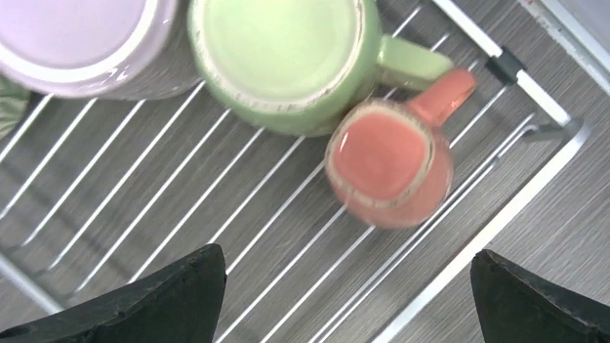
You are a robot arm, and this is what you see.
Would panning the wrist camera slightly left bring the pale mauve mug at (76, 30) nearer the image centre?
Yes.
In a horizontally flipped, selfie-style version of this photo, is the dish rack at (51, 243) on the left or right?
Right.
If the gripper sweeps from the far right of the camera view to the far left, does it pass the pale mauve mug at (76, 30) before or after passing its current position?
After.
